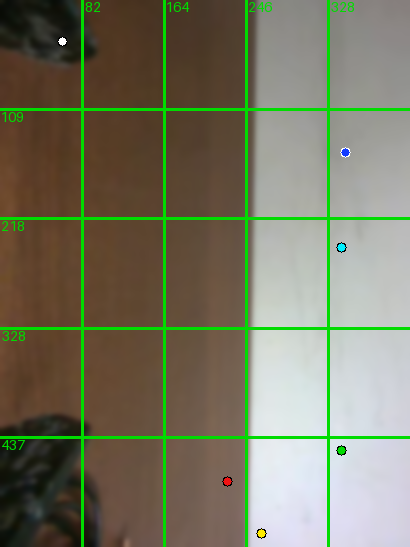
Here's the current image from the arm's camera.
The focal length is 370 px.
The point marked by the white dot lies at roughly 3 inches from the camera.
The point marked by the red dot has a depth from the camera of 23 inches.
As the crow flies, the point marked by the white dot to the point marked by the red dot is 24 inches.
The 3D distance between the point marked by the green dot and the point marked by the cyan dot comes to 12 inches.
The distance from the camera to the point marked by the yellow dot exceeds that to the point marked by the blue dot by 4 inches.
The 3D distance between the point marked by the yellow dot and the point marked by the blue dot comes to 25 inches.
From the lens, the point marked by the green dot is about 23 inches away.
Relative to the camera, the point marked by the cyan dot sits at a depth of 22 inches.
